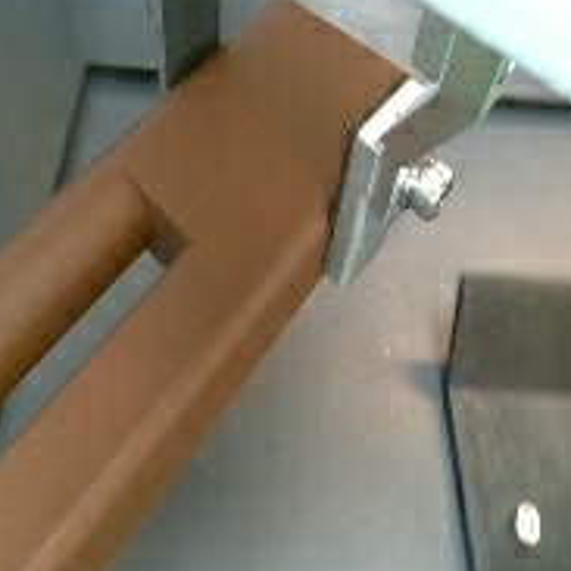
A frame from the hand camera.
Operator: Using depth, how far is the spot at column 550, row 126 from the spot at column 276, row 104? Round it. Answer in a sentence.
Robot: The direct distance between the spot at column 550, row 126 and the spot at column 276, row 104 works out to 24 centimeters.
Operator: What distance separates the spot at column 79, row 135 from the camera? Round it. Answer in a sentence.
Robot: Looking through the camera, the spot at column 79, row 135 is about 28 centimeters away.
Operator: Less than 70 centimeters from the camera: is that where the spot at column 104, row 35 is? Write 1 for yes and 0 for no.
Robot: 1
Operator: I need to know: is the spot at column 269, row 382 over 20 centimeters from the camera? Write 1 for yes and 0 for no.
Robot: 1
